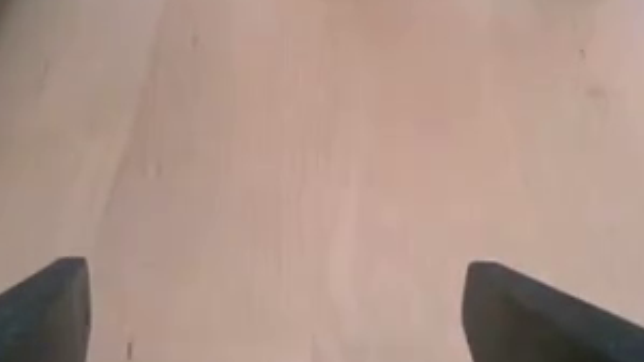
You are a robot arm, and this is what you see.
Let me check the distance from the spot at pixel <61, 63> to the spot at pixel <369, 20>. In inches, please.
3.5
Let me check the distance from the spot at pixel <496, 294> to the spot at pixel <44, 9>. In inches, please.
6.3
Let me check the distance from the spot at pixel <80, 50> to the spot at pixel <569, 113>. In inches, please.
5.1
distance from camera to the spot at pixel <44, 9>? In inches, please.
7.8
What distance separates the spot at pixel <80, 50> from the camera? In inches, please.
7.4
